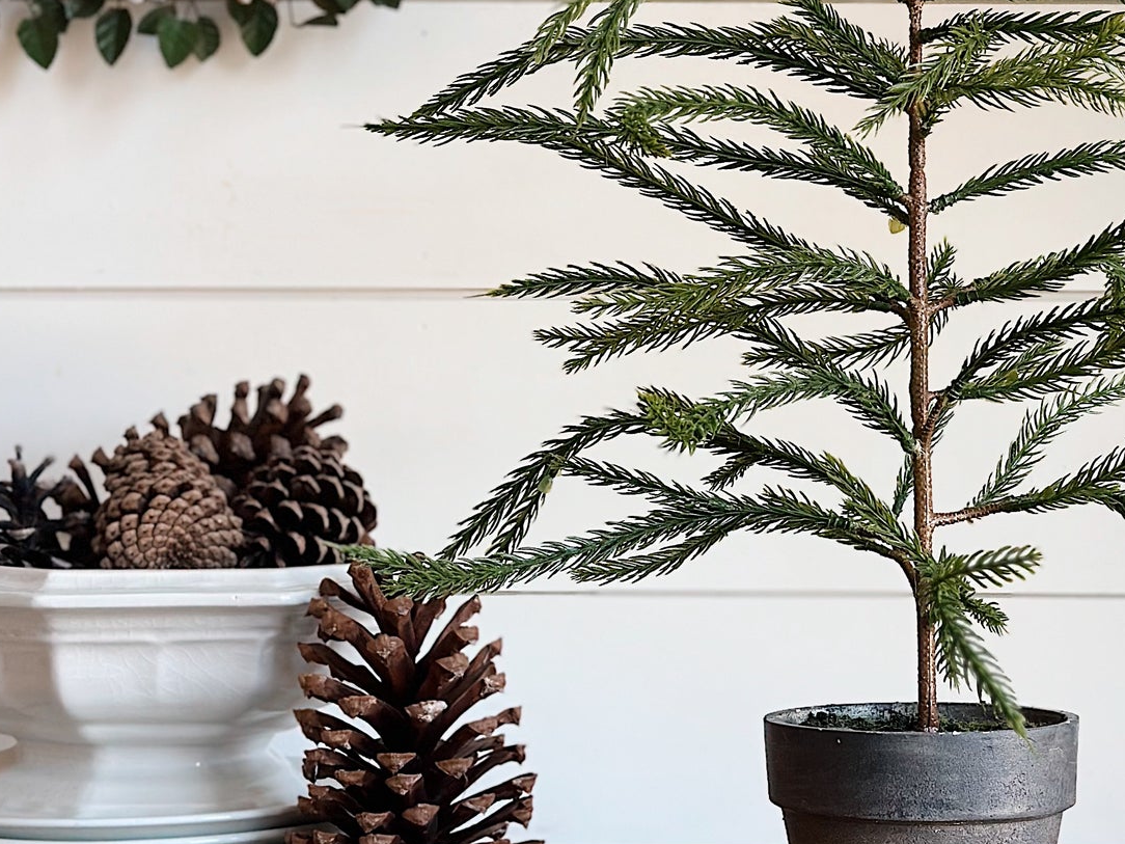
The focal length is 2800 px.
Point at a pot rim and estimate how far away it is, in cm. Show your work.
Pixel: (896, 735)
Edges: (766, 719), (1078, 719)
Apparent size = 1078 - 766 = 312 px
Real size ~ 12.1 cm
Depth = focal length * real size / apparent size = 2800 * 12.1 / 312 = 108.6 cm
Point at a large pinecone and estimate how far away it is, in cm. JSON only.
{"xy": [406, 772], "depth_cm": 114.0}
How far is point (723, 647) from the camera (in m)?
1.360
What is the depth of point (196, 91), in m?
1.379
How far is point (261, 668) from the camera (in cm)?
117.7
